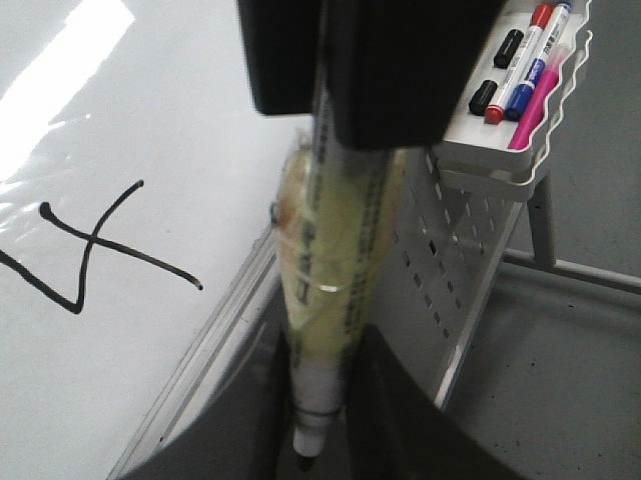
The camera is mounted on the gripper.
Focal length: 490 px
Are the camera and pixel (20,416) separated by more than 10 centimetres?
Yes.

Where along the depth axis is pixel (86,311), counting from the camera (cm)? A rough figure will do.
About 19 centimetres.

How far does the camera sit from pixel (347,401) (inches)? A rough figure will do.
About 4 inches.

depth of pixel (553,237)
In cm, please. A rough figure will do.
About 92 centimetres.

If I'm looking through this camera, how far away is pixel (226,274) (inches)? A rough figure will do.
About 8 inches.

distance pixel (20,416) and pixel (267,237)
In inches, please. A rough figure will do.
About 4 inches.

